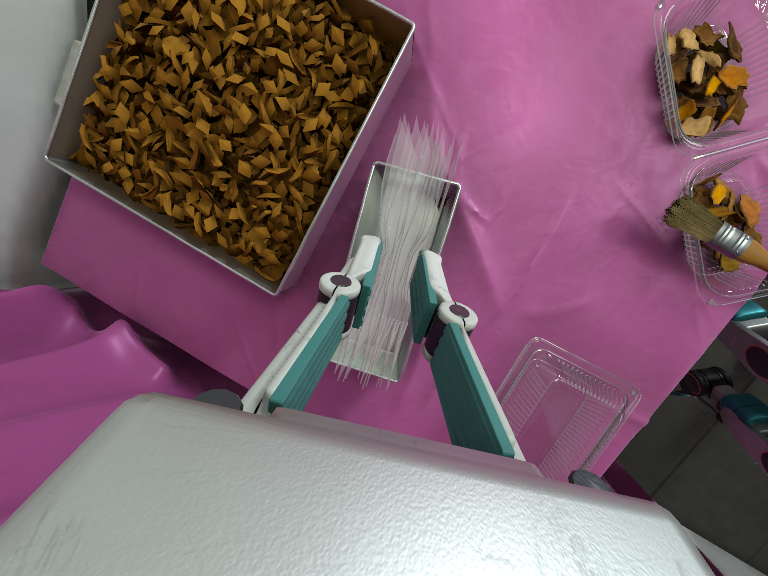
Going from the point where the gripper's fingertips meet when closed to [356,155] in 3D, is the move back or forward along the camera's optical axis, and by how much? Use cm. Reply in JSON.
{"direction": "forward", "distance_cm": 12.7}

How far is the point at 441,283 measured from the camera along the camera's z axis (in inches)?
5.89

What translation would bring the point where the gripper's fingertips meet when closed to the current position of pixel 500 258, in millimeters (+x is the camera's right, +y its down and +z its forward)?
(114, -23, 149)

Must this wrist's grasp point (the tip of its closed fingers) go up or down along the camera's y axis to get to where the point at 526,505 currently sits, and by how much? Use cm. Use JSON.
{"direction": "down", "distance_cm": 4.1}

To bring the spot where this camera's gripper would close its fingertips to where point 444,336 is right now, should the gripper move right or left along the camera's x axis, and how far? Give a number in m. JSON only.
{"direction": "right", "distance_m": 0.018}

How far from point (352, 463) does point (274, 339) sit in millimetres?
339

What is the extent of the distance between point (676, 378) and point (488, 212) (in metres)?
0.257

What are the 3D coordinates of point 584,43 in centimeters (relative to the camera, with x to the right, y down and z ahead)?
(18.5, -22.6, 28.7)

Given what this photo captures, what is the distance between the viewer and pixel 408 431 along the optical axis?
35.9cm

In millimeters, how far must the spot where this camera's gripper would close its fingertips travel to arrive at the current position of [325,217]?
170

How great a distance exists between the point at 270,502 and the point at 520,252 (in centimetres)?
32.4

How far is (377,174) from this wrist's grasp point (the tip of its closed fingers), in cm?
15.2

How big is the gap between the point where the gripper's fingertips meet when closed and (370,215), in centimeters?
15.1

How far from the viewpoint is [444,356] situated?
0.391ft

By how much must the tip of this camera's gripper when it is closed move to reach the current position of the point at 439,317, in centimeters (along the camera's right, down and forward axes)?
(1.6, 1.9, -4.4)

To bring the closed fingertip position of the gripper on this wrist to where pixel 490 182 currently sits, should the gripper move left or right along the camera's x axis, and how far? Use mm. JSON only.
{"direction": "right", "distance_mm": 101}

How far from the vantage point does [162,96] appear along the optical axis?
27.9cm

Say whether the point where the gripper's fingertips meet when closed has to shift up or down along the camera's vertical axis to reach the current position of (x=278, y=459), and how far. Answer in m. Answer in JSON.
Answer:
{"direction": "down", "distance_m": 0.032}

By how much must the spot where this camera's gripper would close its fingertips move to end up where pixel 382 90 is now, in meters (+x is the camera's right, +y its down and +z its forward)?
(-0.008, -0.161, 0.092)

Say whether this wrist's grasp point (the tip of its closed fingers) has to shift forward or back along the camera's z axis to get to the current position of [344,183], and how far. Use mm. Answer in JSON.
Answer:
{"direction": "forward", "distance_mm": 141}
